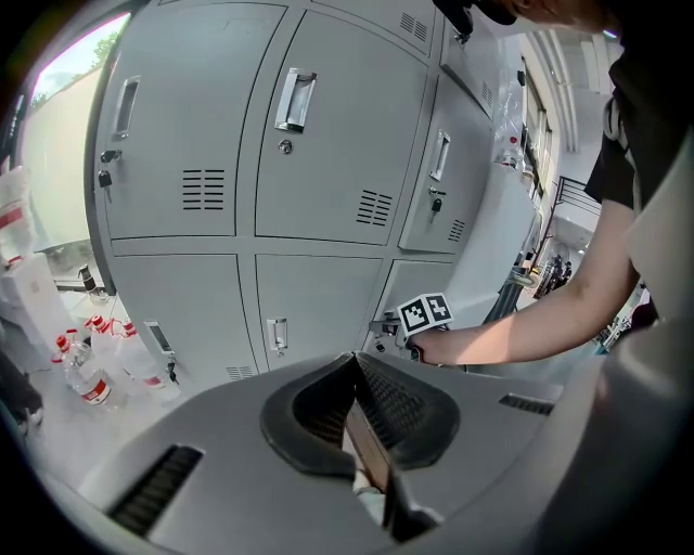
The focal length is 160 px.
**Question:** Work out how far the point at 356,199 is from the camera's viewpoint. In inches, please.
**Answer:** 11.0 in.

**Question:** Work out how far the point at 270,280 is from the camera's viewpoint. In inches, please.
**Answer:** 11.4 in.

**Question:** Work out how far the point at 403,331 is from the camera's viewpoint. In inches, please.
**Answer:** 12.8 in.

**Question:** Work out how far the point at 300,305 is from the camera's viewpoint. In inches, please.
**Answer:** 13.5 in.

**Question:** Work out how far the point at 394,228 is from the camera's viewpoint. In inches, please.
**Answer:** 13.4 in.

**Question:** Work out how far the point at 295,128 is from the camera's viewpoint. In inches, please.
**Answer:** 7.4 in.

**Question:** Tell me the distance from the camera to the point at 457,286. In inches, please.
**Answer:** 21.0 in.

